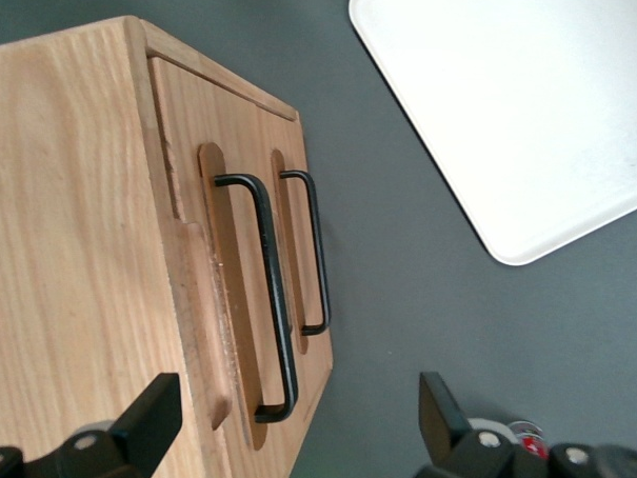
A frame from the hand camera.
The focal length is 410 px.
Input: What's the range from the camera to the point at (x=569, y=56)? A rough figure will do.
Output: 44 cm
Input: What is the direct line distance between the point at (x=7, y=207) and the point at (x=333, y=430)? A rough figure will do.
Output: 50 cm
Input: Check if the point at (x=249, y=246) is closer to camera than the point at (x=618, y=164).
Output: yep
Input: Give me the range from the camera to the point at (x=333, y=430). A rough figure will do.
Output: 58 cm
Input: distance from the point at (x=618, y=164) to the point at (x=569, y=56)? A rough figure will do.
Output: 13 cm
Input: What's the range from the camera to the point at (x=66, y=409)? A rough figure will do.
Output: 24 cm
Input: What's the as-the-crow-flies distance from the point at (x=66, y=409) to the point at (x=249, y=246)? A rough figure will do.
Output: 15 cm
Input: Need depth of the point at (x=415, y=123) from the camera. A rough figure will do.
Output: 48 cm
